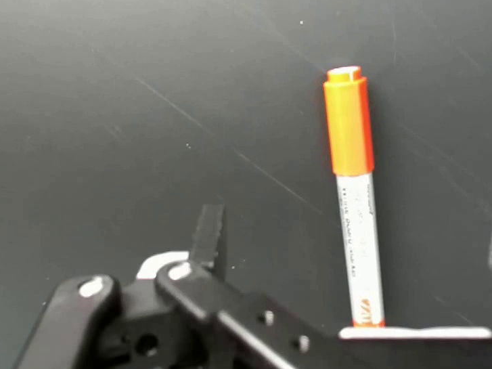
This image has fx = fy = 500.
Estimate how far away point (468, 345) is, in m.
0.094
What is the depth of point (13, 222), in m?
0.268
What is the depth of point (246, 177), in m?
0.253
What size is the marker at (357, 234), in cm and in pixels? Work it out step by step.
Actual size ≈ 13.3 cm
Opposite edges: (343, 67), (366, 326)
Apparent size = √((366 − 343)² + (326 − 67)²) = 260 px
